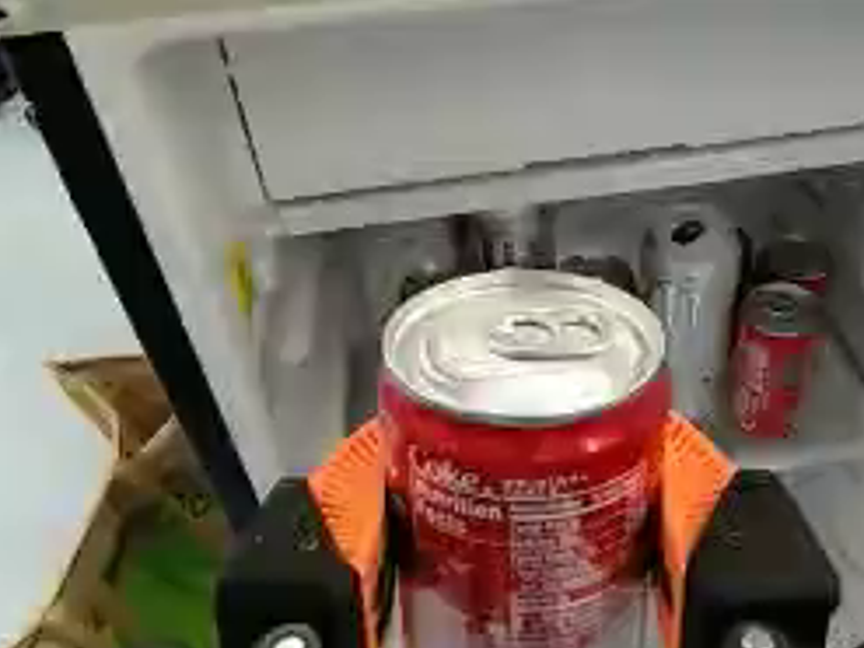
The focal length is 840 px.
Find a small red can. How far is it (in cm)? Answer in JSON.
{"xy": [781, 320], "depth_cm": 54.8}
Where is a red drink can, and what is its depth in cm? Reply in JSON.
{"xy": [526, 376], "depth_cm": 14.9}
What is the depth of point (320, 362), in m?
0.508
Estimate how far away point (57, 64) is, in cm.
26.2
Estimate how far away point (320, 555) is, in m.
0.140
